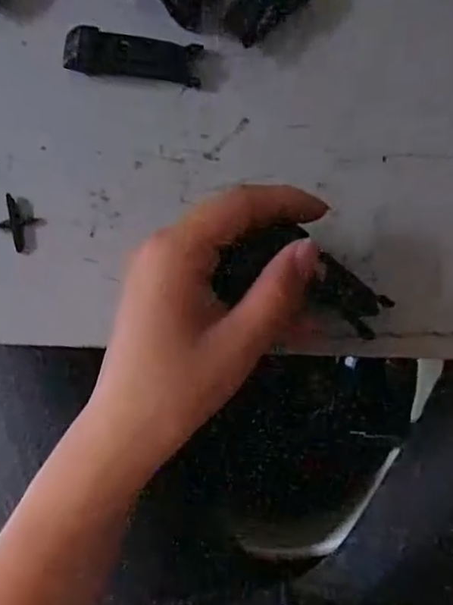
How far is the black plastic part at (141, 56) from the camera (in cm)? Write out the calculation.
Opposite edges: (64, 45), (196, 67)
True size ≈ 6.5 cm
Size in the image = √((196 − 64)² + (67 − 45)²) = 134 px
Focal length ≈ 560 px
Distance = focal length × true size / size in the image = 560 × 6.5 / 134 = 27.2 cm
